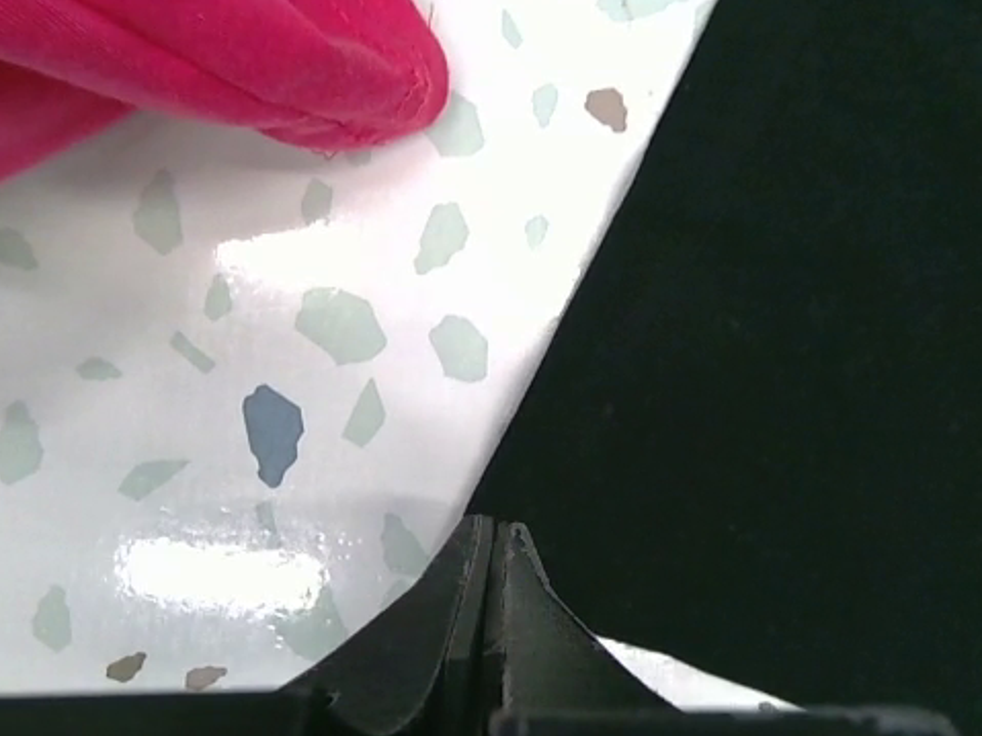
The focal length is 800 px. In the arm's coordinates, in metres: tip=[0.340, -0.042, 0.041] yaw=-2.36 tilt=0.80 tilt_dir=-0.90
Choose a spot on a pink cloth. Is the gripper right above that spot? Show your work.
Pink cloth: at (25, 23)
Going straight down, the gripper lands at: (482, 506)
Error right in the image ~ -0.058 m
Error up in the image ~ 0.070 m
Image right, in the arm's axes = (cos(yaw), sin(yaw)) = (cos(-2.36), sin(-2.36)) = (-0.710, -0.704)
Image up, in the arm's axes = (-sin(yaw), cos(yaw)) = (0.704, -0.710)
Move = error right * image right + error up * image up = -0.058 * (-0.710, -0.704) + 0.070 * (0.704, -0.710) = (0.090, -0.009) m
Goal = tip + move = (0.340, -0.042) + (0.090, -0.009) = (0.430, -0.051) m
Distance to move = sqrt(0.090**2 + (-0.009)**2) = 0.090 m
Lined up (within 0.02 m)? 0.090 >= 0.02, so no
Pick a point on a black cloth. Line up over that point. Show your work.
Black cloth: at (841, 439)
Going straight down, the gripper lands at: (482, 506)
Error right in the image ~ 0.086 m
Error up in the image ~ 0.014 m
Image right, in the arm's axes = (cos(yaw), sin(yaw)) = (cos(-2.36), sin(-2.36)) = (-0.710, -0.704)
Image up, in the arm's axes = (-sin(yaw), cos(yaw)) = (0.704, -0.710)
Move = error right * image right + error up * image up = 0.086 * (-0.710, -0.704) + 0.014 * (0.704, -0.710) = (-0.051, -0.070) m
Goal = tip + move = (0.340, -0.042) + (-0.051, -0.070) = (0.289, -0.112) m
Distance to move = sqrt((-0.051)**2 + (-0.070)**2) = 0.087 m
Lined up before the move (within 0.02 m)? 0.087 >= 0.02, so no
